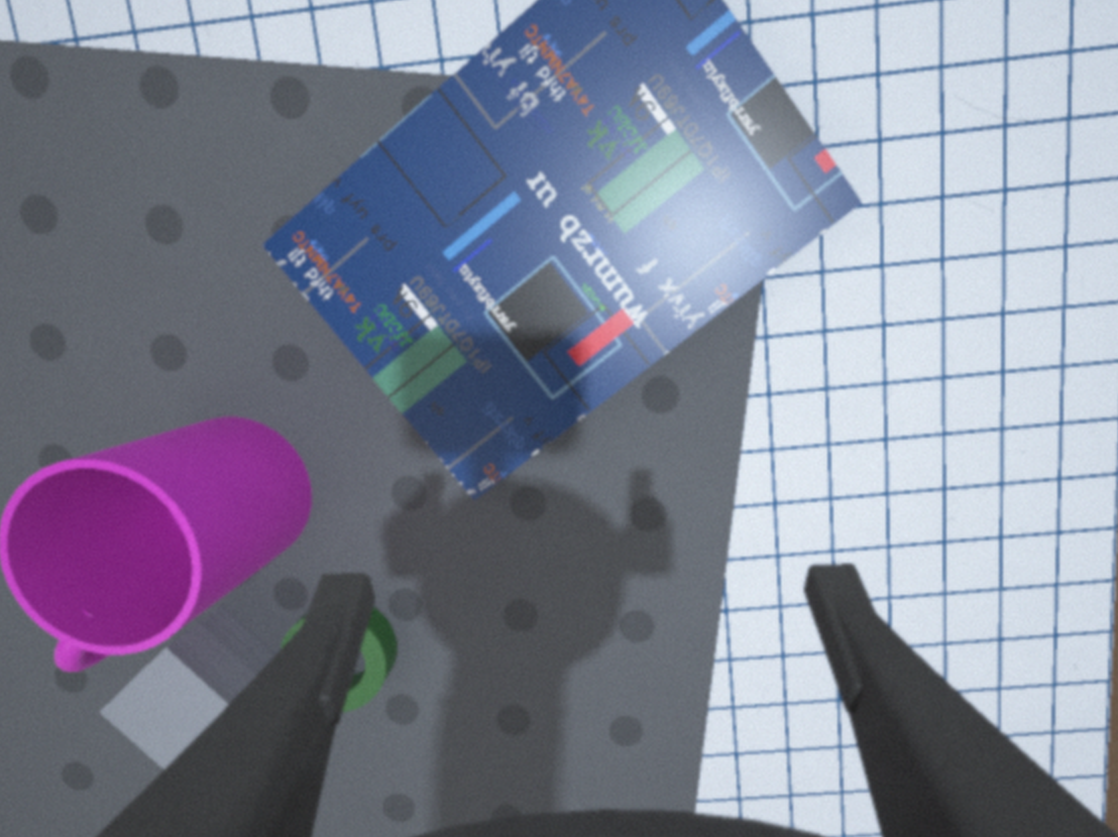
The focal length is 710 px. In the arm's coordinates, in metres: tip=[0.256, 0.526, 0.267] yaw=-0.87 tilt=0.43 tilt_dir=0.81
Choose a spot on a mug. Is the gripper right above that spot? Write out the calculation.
Mug: at (132, 547)
Spot straight below the gripper: (606, 409)
Error right in the image ≈ -0.208 m
Error up in the image ≈ -0.053 m
Image right, in the arm's axes = (cos(yaw), sin(yaw)) = (cos(-0.87), sin(-0.87)) = (0.645, -0.764)
Image up, in the arm's axes = (-sin(yaw), cos(yaw)) = (0.764, 0.645)
Move = error right × image right + error up × image up = -0.208 × (0.645, -0.764) + (-0.053) × (0.764, 0.645) = (-0.175, 0.125) m
New position = tip + move = (0.256, 0.526) + (-0.175, 0.125) = (0.081, 0.651) m
Length of the move = √((-0.175)² + 0.125²) = 0.215 m
Lined up (within 0.02 m)? 0.215 ≥ 0.02, so no
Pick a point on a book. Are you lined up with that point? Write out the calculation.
Book: at (564, 212)
Spot straight below the gripper: (606, 409)
Error right in the image ≈ -0.017 m
Error up in the image ≈ 0.086 m
Image right, in the arm's axes = (cos(yaw), sin(yaw)) = (cos(-0.87), sin(-0.87)) = (0.645, -0.764)
Image up, in the arm's axes = (-sin(yaw), cos(yaw)) = (0.764, 0.645)
Move = error right × image right + error up × image up = -0.017 × (0.645, -0.764) + 0.086 × (0.764, 0.645) = (0.055, 0.068) m
New position = tip + move = (0.256, 0.526) + (0.055, 0.068) = (0.311, 0.594) m
Length of the move = √(0.055² + 0.068²) = 0.087 m
Lined up (within 0.02 m)? 0.087 ≥ 0.02, so no
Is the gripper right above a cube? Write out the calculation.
Cube: at (188, 684)
Spot straight below the gripper: (606, 409)
Error right in the image ≈ -0.185 m
Error up in the image ≈ -0.114 m
Image right, in the arm's axes = (cos(yaw), sin(yaw)) = (cos(-0.87), sin(-0.87)) = (0.645, -0.764)
Image up, in the arm's axes = (-sin(yaw), cos(yaw)) = (0.764, 0.645)
Move = error right × image right + error up × image up = -0.185 × (0.645, -0.764) + (-0.114) × (0.764, 0.645) = (-0.206, 0.068) m
New position = tip + move = (0.256, 0.526) + (-0.206, 0.068) = (0.050, 0.594) m
Length of the move = √((-0.206)² + 0.068²) = 0.217 m
Lined up (within 0.02 m)? 0.217 ≥ 0.02, so no
